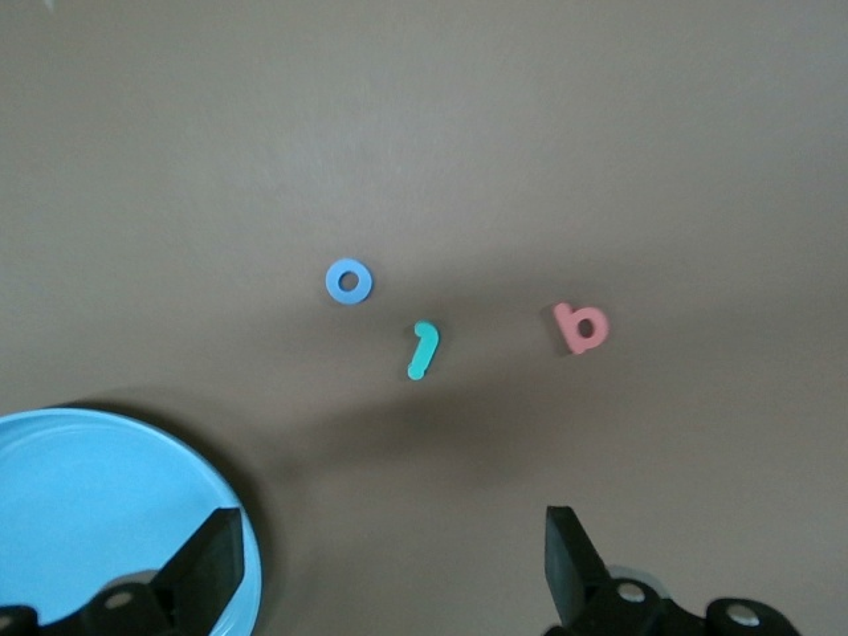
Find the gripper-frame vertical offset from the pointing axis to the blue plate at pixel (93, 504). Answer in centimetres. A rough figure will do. 5 centimetres down
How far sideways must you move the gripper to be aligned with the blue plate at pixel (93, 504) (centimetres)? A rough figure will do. 19 centimetres left
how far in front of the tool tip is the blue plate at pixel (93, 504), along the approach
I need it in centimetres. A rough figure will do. 13 centimetres
